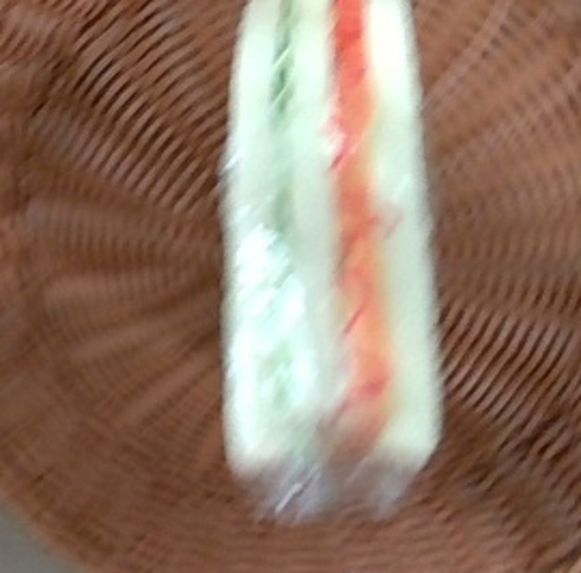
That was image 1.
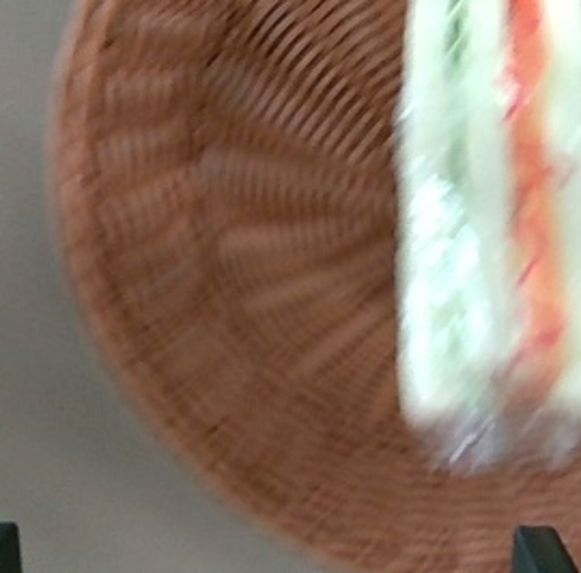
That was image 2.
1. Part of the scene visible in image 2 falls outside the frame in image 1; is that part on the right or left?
left
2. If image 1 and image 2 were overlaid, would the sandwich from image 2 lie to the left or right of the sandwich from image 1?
right
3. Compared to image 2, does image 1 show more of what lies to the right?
yes
